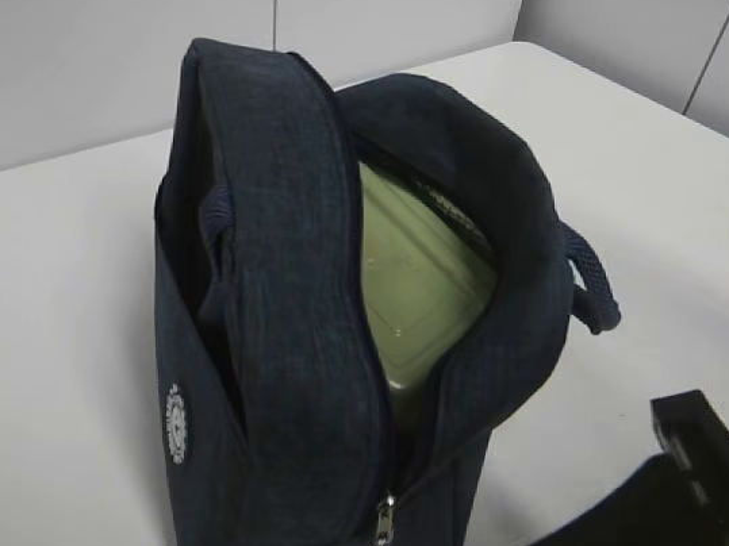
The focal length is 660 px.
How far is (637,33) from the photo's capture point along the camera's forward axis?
0.744 meters

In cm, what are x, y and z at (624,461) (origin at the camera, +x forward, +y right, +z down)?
(40.2, 15.3, 11.1)

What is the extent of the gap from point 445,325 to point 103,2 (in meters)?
0.388

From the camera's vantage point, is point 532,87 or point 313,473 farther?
point 532,87

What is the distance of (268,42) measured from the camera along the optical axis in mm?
616

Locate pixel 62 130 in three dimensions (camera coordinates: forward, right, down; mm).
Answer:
(539, -246, -116)

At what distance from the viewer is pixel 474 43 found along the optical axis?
2.639 ft

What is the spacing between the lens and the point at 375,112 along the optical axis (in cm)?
33.9

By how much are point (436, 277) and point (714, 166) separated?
466mm

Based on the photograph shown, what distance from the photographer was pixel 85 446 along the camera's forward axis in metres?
0.369

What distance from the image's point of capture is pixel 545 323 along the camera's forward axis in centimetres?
24.2

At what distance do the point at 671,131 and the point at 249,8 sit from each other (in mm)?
437

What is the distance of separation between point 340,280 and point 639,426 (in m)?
0.275

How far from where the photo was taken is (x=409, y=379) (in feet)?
0.879

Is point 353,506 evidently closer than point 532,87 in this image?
Yes

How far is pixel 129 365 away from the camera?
0.408 meters

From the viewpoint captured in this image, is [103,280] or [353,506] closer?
[353,506]

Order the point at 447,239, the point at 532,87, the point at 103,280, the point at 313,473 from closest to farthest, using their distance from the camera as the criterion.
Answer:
1. the point at 313,473
2. the point at 447,239
3. the point at 103,280
4. the point at 532,87

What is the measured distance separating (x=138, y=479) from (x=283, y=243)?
7.69 inches

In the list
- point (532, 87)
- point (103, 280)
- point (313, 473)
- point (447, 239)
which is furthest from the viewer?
point (532, 87)

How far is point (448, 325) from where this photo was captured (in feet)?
0.946

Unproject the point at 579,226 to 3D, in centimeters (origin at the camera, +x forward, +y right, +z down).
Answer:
(55.7, 17.9, -3.9)

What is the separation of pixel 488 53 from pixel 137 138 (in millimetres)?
420
